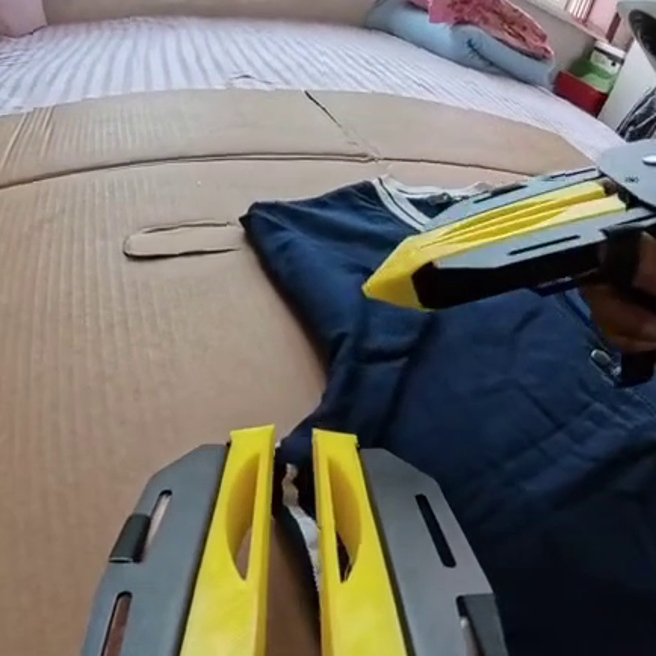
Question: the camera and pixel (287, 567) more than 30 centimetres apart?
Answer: No

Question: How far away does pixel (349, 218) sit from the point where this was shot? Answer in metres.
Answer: The camera is 0.511 metres from pixel (349, 218).

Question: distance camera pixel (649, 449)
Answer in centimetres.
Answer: It's 34.5 centimetres away.

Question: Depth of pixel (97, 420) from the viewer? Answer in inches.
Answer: Depth: 10.6 inches.

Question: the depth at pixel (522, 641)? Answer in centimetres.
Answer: 20.8 centimetres from the camera.

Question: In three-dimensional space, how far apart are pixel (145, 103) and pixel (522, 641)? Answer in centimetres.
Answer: That's roughly 92.1 centimetres.

